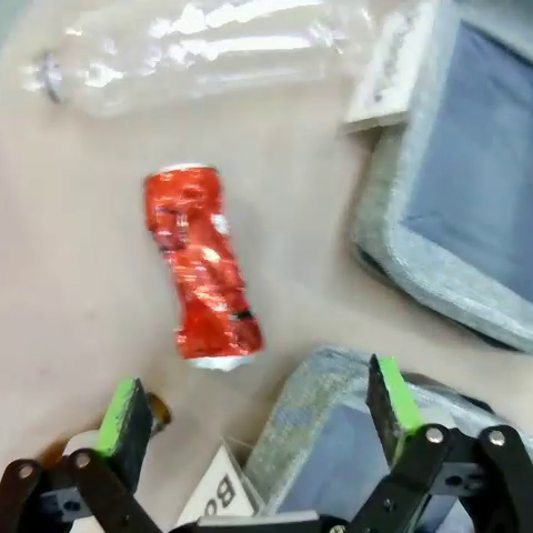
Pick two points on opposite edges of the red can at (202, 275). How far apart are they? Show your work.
Physical size: about 12.6 cm
Endpoints: (173, 166), (227, 369)
Size in the image = sqrt((227 - 173)^2 + (369 - 166)^2) = 210 px
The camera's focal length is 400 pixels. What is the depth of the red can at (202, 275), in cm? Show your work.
Depth = focal length * physical size / size in the image = 400 * 12.6 / 210 = 24.0 cm
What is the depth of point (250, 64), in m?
0.284
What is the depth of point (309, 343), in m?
0.284
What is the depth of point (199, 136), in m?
0.284
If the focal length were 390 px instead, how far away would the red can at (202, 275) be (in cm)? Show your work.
Depth = focal length * physical size / size in the image = 390 * 12.6 / 210 = 23.4 cm
